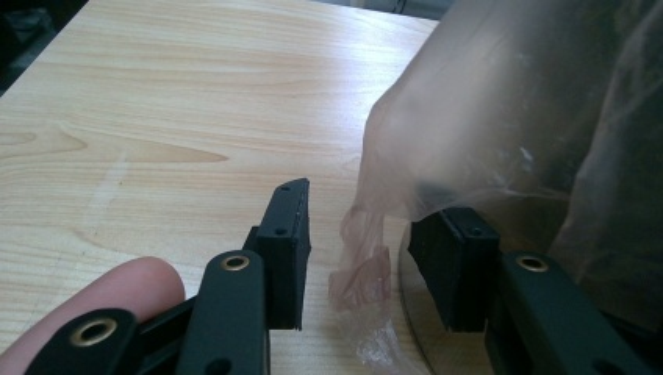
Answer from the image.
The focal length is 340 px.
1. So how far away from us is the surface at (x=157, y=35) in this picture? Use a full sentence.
The surface at (x=157, y=35) has a depth from the camera of 241 mm.
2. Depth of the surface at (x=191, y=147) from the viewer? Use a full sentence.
From the lens, the surface at (x=191, y=147) is about 187 mm away.
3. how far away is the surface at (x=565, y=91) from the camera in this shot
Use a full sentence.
By my estimate, the surface at (x=565, y=91) is 74 mm from the camera.
